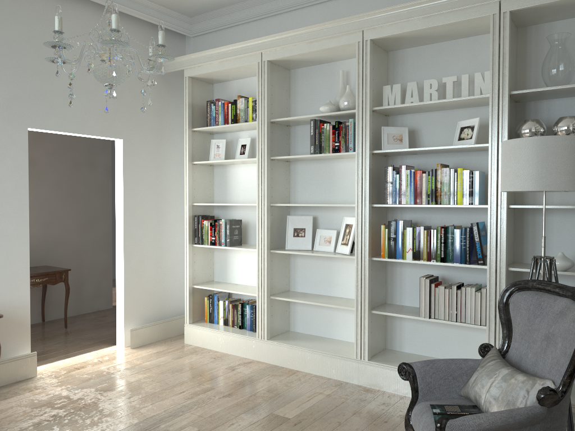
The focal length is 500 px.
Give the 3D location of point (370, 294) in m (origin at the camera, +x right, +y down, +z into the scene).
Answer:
(0.63, 0.60, 3.81)

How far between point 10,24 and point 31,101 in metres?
0.59

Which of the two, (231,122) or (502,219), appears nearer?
(502,219)

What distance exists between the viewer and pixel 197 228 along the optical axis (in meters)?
4.93

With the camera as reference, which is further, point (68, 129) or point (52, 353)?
point (52, 353)

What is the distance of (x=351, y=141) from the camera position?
153 inches

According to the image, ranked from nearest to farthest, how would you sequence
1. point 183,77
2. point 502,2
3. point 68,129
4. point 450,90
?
1. point 502,2
2. point 450,90
3. point 68,129
4. point 183,77

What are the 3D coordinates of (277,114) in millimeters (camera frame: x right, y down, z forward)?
(-88, -903, 4464)

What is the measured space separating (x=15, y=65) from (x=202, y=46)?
192cm

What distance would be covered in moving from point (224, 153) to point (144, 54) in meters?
1.28

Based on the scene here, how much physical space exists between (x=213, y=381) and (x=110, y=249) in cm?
328

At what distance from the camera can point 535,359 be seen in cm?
228

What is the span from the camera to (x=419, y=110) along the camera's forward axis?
3.79m

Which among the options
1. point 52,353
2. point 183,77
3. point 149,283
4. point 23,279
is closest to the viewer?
point 23,279

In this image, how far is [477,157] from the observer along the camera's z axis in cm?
366

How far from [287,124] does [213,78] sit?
100 cm

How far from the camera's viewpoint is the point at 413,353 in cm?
398

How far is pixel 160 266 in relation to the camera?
515cm

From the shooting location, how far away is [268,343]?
4.34 meters

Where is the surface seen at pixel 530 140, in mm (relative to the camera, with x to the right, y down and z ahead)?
(1211, -377, 2484)

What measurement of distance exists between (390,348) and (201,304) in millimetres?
2000

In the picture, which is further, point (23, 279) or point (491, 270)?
point (23, 279)

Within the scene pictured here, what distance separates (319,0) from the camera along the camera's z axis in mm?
4384
